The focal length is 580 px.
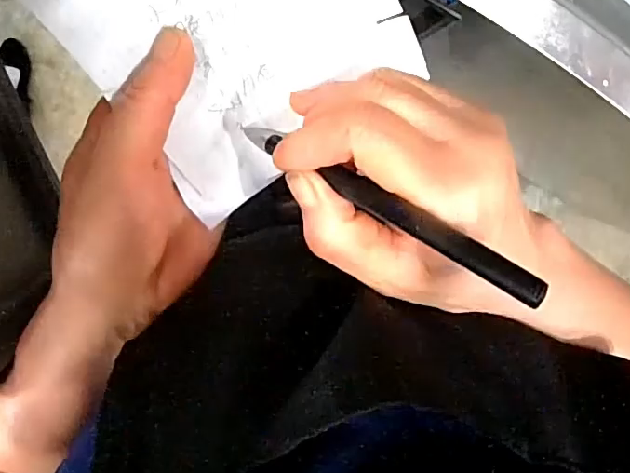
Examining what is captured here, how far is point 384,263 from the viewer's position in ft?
0.671

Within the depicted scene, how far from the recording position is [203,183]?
0.228 metres

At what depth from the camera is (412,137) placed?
181 millimetres

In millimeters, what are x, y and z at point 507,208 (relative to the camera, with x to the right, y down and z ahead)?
(69, -10, 197)

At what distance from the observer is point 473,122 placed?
191 millimetres

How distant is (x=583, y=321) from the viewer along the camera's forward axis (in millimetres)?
242

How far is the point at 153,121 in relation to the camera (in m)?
0.195

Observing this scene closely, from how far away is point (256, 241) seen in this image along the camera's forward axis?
0.240 metres

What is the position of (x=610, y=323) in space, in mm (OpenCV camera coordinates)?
(145, 40, 250)

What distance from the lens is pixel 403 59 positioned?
0.746 feet

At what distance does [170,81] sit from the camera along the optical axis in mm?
195
